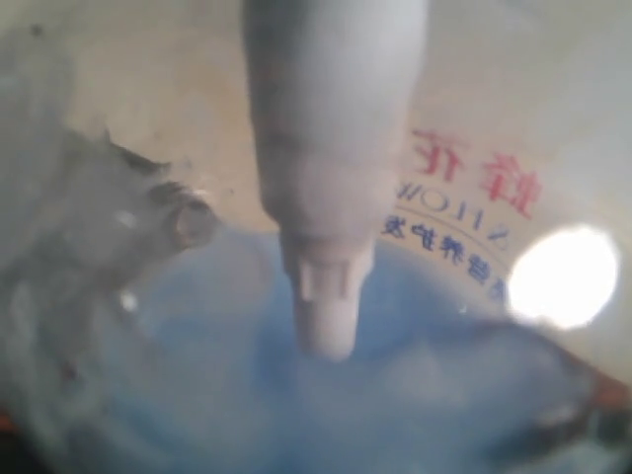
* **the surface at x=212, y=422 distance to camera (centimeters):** 18.6
